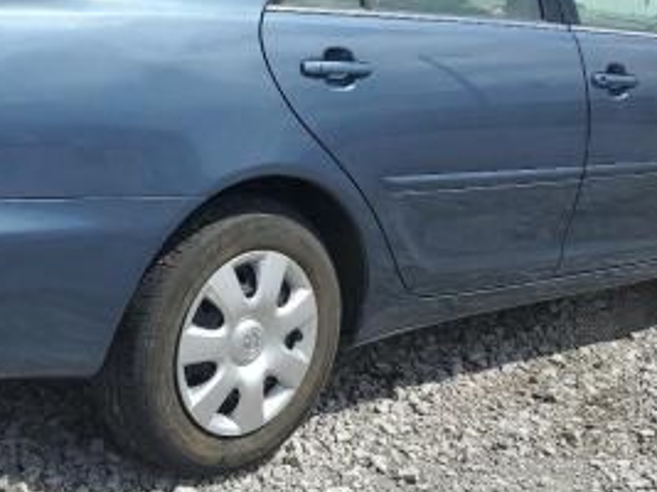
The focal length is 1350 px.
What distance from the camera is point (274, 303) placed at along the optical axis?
3250 millimetres

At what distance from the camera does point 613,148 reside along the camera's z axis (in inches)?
161

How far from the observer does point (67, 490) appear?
3166mm

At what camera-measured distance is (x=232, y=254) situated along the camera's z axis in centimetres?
311

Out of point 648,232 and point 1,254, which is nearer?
point 1,254

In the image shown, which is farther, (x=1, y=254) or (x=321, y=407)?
(x=321, y=407)

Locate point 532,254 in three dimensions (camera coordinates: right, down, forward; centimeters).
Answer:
(59, 2, 397)

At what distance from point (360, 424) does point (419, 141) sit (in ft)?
2.74

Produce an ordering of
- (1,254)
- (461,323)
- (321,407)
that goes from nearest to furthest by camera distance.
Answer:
(1,254) < (321,407) < (461,323)

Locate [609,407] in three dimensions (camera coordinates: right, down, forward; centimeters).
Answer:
(83, 47, 412)

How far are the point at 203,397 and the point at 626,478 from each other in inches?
46.5

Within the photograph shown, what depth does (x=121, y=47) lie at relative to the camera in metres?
2.83

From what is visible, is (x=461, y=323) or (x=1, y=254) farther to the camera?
(x=461, y=323)

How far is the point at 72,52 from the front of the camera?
9.05ft

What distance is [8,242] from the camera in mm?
2721

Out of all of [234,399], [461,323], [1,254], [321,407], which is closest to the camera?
[1,254]

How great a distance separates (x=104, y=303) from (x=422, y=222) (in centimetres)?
99

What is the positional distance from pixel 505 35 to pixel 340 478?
1290 mm

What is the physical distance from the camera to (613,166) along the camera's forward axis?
13.5 feet

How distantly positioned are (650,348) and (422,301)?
4.28 feet

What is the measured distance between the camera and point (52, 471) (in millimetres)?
3239

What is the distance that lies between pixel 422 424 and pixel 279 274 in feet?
2.68

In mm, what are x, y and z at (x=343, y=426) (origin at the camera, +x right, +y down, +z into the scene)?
(37, 491, 3743)
